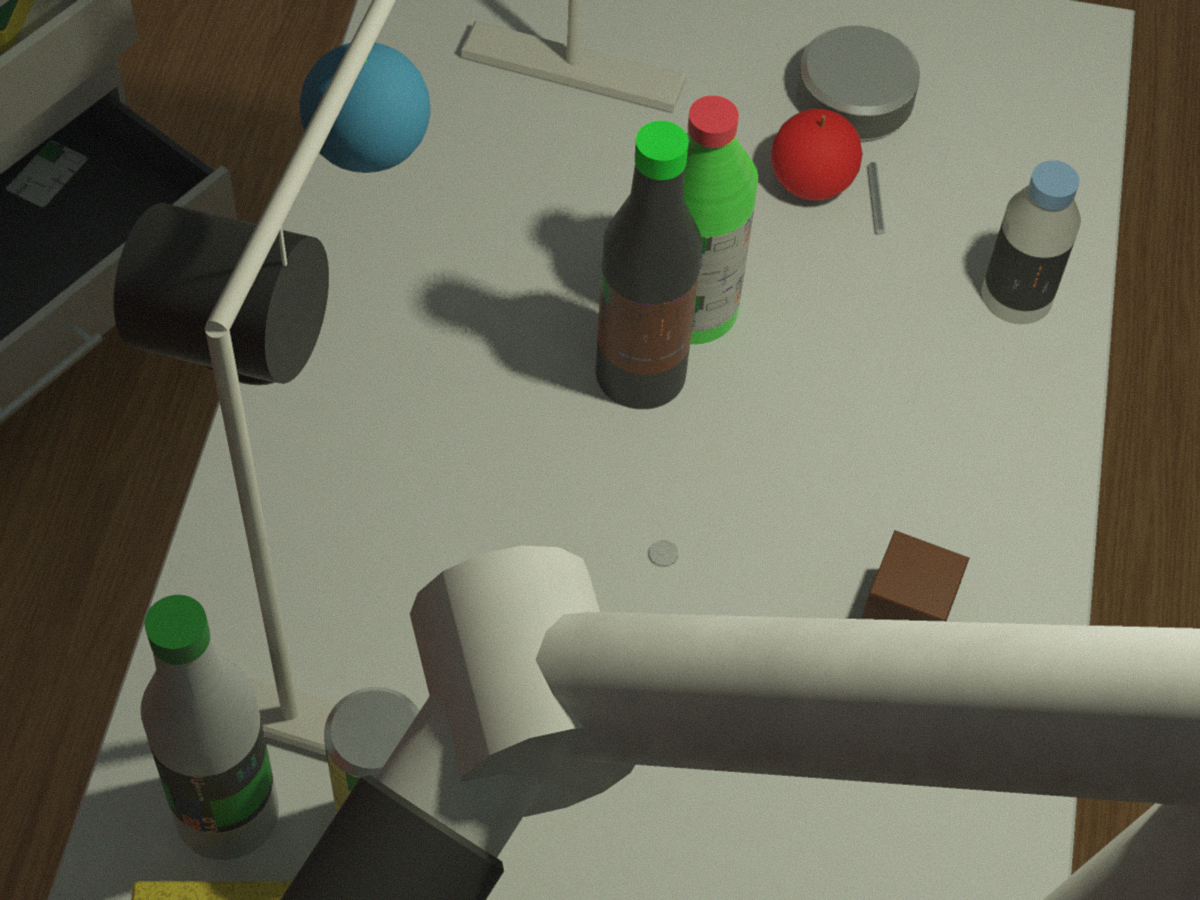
Operator: the surface at (64, 153) or the bottle at pixel (649, 277) nearer to camera
Robot: The bottle at pixel (649, 277)
Operator: Depth reading at the coin at pixel (663, 553)?
Robot: About 136 cm
Operator: Which one is more distant from the lens: the surface at (686, 373) or the surface at (867, 627)?
Robot: The surface at (686, 373)
Operator: What distance separates the bottle at pixel (649, 277) from the cube at pixel (915, 581)?
Robot: About 24 cm
Operator: Checking: how far is the cube at pixel (915, 581) from my camera right now?
Robot: About 130 cm
Operator: So how much further back is the surface at (327, 659) than the surface at (905, 688), then?
Robot: About 49 cm
Operator: Estimate, in the real 3D scene, the distance from the coin at pixel (663, 553) to the surface at (867, 627).
Robot: About 51 cm
Operator: Guess how far the surface at (976, 589) is from the lens.
Robot: About 135 cm
